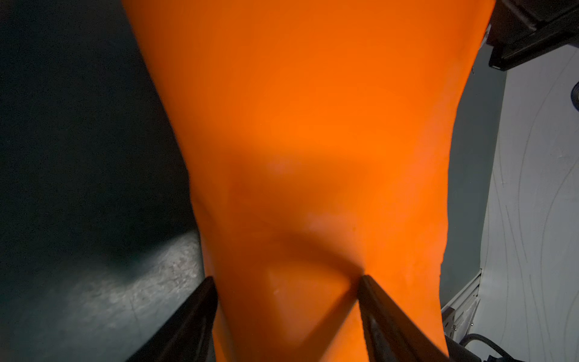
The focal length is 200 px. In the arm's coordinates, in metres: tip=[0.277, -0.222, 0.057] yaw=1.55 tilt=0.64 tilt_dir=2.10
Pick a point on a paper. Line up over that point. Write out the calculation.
Paper: pixel (313, 125)
Spot straight below the gripper: (285, 292)
Gap right in the image ≈ -0.007 m (measured in the arm's xy plane; from this camera angle, the point appears right of the landing spot)
Gap up in the image ≈ 0.069 m
Image right, in the arm's axes = (cos(yaw), sin(yaw)) = (cos(1.55), sin(1.55)) = (0.021, 1.000)
Image up, in the arm's axes = (-sin(yaw), cos(yaw)) = (-1.000, 0.021)
Move = gap right × image right + gap up × image up = -0.007 × (0.021, 1.000) + 0.069 × (-1.000, 0.021) = (-0.069, -0.006) m
New position = tip + move = (0.277, -0.222) + (-0.069, -0.006) = (0.208, -0.228) m
Length of the move = √((-0.069)² + (-0.006)²) = 0.069 m
Lined up before the move (within 0.02 m)? 0.069 ≥ 0.02, so no
